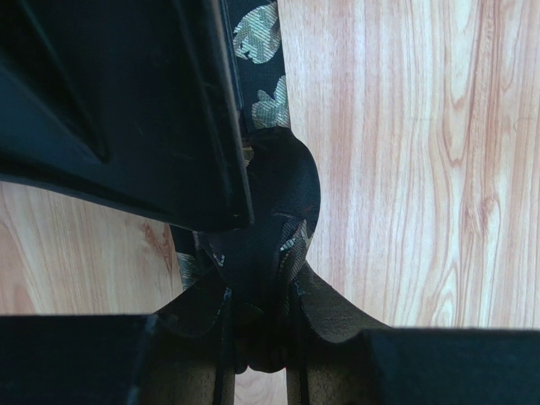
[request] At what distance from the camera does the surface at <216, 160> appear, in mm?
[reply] 66 millimeters
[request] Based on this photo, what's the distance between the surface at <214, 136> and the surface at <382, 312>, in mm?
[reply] 139 millimeters
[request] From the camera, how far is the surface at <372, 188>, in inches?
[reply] 6.2 inches
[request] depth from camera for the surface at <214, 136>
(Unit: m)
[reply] 0.061 meters
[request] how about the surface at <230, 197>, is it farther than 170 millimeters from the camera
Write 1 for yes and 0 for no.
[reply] 0
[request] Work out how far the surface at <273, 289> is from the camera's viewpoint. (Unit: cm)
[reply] 9.6 centimeters
